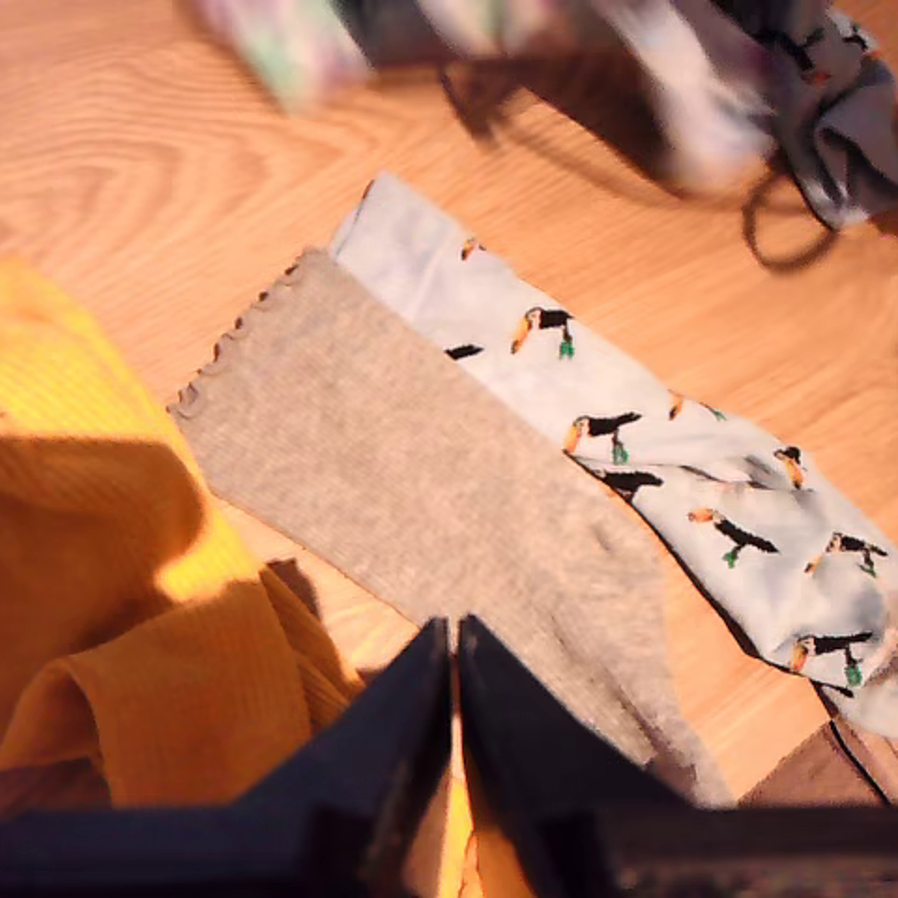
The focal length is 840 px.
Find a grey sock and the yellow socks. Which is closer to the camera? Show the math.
Grey sock: pixel (412, 507), depth: about 26.3 cm
Yellow socks: pixel (58, 543), depth: about 22.1 cm
Compare the depths: 22.1 < 26.3
Closer: yellow socks
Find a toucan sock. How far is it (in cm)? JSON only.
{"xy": [693, 487], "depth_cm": 30.9}
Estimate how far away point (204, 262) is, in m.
0.285
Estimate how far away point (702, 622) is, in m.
0.304
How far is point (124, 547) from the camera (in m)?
0.225
